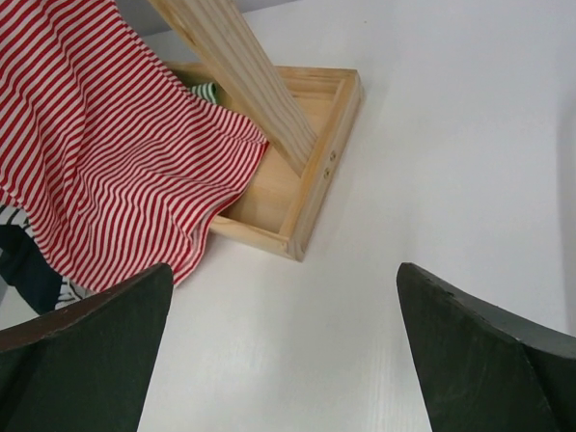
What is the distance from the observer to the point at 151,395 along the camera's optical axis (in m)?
0.465

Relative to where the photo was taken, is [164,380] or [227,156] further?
[227,156]

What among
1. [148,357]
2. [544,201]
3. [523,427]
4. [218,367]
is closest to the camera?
[523,427]

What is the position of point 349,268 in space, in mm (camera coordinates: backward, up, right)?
(-423, -59, 69)

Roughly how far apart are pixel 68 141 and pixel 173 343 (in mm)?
294

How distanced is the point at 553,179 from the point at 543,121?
0.229 ft

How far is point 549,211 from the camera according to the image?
36.2cm

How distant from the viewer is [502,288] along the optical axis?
355 mm

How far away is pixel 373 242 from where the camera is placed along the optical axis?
1.386 ft

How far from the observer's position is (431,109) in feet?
1.487

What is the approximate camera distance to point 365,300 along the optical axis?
40.3 centimetres

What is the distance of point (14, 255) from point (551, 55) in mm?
798

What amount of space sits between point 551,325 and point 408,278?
279mm

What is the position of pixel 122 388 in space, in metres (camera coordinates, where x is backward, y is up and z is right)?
(-0.106, -0.048, -0.047)

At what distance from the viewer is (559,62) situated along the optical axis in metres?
0.411

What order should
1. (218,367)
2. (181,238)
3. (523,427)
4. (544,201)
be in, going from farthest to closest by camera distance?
(181,238) > (218,367) > (544,201) > (523,427)

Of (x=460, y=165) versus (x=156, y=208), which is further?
(x=156, y=208)

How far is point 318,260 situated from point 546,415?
378 millimetres

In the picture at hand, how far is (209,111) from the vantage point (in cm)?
57.0

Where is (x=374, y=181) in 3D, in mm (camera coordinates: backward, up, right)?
(-449, 41, 103)

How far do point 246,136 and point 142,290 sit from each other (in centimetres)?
44.4

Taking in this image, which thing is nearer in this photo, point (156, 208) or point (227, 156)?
point (156, 208)

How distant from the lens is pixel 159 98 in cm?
53.9
